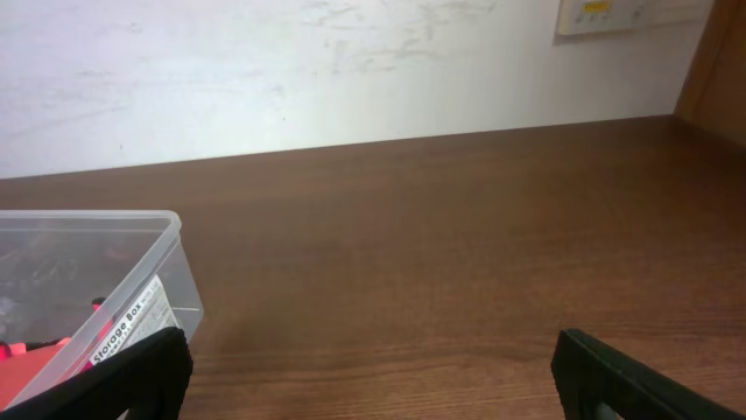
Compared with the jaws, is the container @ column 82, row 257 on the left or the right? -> Left
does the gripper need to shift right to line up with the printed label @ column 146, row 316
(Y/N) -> N
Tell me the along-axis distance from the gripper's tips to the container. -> 202mm
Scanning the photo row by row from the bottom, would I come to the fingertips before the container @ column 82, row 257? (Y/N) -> Y
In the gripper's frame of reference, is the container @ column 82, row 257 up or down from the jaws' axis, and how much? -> Down by 100mm
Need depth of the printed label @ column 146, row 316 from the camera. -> 247mm
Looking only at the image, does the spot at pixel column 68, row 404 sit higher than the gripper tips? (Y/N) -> N
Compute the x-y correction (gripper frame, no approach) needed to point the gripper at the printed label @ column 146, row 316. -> Left by 148mm / down by 96mm
